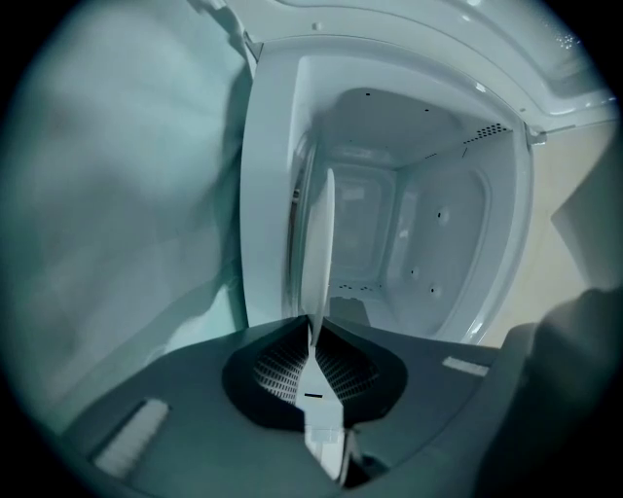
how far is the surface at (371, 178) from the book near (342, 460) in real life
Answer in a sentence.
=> No book in view, so I can't say.
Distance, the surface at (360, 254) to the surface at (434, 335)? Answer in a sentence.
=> distance from the surface at (360, 254) to the surface at (434, 335) is roughly 23.6 cm
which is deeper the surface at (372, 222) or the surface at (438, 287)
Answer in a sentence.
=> Between the surface at (372, 222) and the surface at (438, 287), the object deeper in the scene is the surface at (372, 222).
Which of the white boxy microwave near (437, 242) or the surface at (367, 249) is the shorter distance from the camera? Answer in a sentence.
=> Checking the white boxy microwave near (437, 242) against the surface at (367, 249), the one with less depth is the white boxy microwave near (437, 242).
